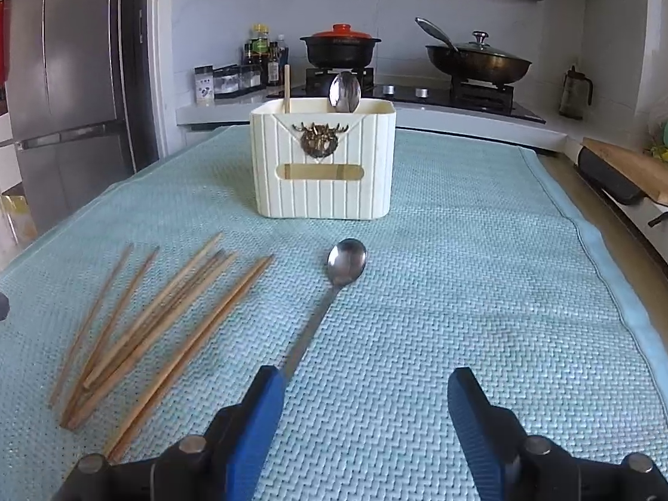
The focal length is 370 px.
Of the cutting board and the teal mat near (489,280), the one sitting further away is the cutting board.
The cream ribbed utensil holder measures 6 inches across.
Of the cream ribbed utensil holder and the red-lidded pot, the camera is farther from the red-lidded pot.
